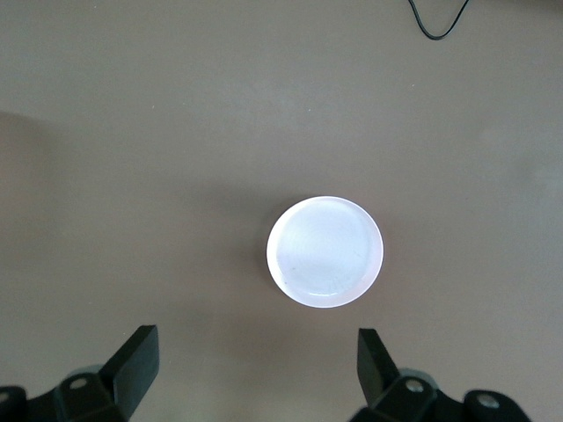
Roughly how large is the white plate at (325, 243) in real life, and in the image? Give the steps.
Actual span ≈ 18.5 cm
Edge pixels: (266, 251), (382, 251)
Span in the image = 382 - 266 = 116 px
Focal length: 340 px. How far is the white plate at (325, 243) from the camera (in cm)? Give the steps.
Depth = focal length * actual span / span in the image = 340 * 18.5 / 116 = 54.2 cm
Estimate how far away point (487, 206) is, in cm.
54.5
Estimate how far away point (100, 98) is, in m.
0.53
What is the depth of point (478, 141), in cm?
52.8
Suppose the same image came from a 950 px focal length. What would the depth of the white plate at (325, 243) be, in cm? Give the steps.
Depth = focal length * actual span / span in the image = 950 * 18.5 / 116 = 151.5 cm
